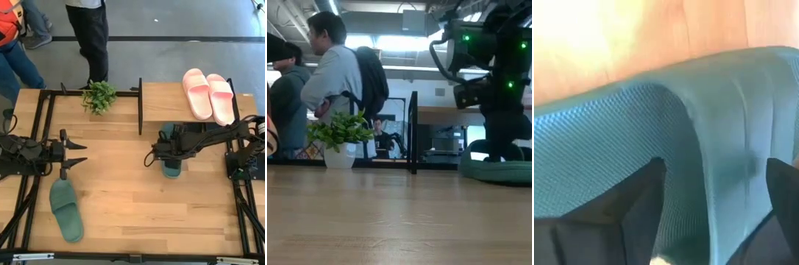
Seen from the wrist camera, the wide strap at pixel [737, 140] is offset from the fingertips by 0.8 centimeters right.
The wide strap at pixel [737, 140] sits 10.6 centimeters from the camera.
